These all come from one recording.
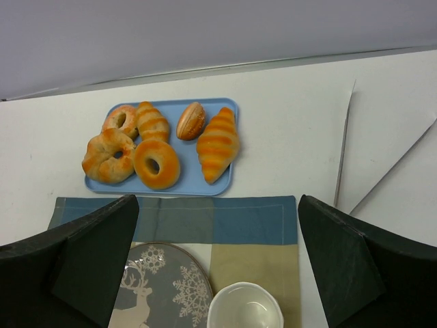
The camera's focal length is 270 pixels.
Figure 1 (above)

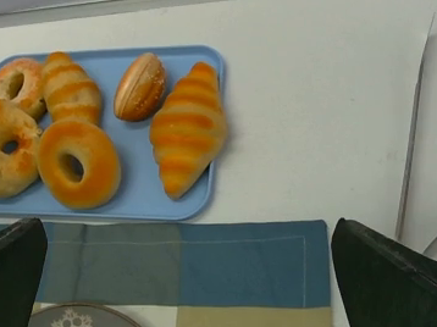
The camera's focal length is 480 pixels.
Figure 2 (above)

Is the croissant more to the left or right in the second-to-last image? left
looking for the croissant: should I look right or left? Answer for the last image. left
